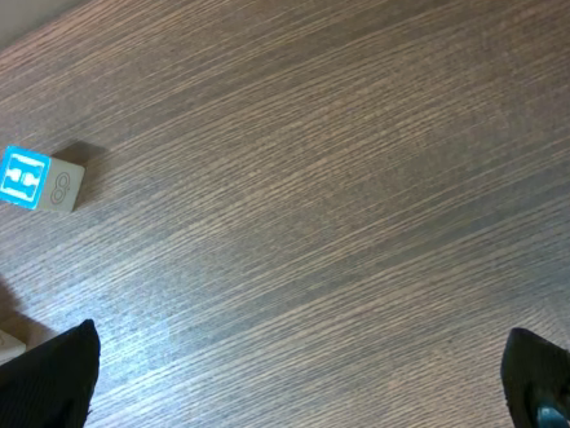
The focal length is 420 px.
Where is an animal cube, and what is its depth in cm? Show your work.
Pixel: (39, 180)
Edges: (29, 209), (46, 156)
Size in the image = √((46 - 29)² + (209 - 156)²) = 56 px
Actual size ≈ 3.0 cm
Distance from the camera = focal length × actual size / size in the image = 420 × 3.0 / 56 = 22.5 cm
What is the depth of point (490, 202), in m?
0.222
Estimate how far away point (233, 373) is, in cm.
23.1
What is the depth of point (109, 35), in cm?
26.8
